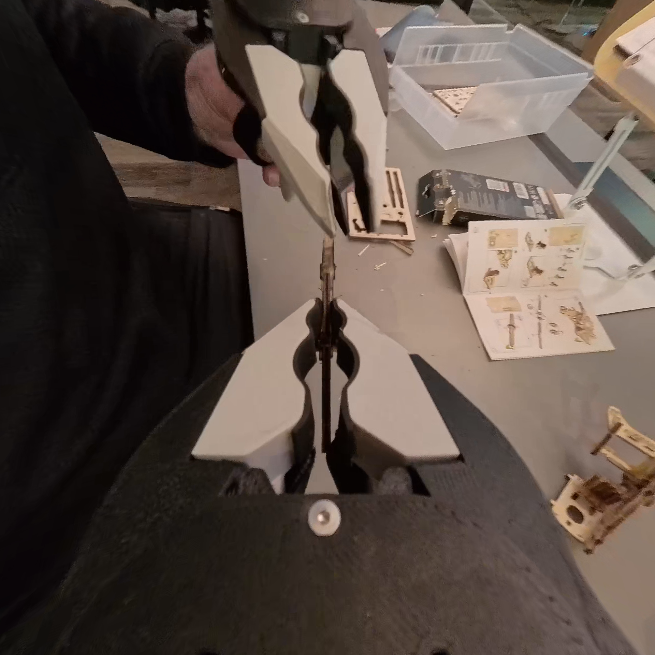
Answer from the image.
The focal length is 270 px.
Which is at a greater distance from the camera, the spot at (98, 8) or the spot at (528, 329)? the spot at (528, 329)
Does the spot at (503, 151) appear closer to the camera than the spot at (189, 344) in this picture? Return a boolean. false
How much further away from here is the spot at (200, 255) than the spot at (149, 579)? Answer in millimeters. about 290 millimeters
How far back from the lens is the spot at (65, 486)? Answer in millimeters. about 162 millimeters
